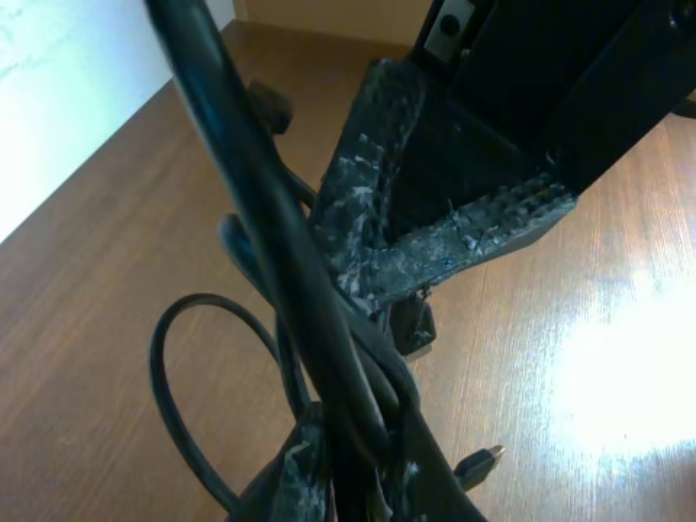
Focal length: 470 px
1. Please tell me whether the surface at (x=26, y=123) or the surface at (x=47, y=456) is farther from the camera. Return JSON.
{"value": "surface at (x=26, y=123)"}
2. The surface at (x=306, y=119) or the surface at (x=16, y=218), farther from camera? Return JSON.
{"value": "surface at (x=306, y=119)"}
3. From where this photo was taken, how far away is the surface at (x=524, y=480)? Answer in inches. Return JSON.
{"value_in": 13.8}
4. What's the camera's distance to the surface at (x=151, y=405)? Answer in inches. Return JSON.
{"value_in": 15.5}
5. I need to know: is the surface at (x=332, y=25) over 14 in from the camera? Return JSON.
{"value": true}
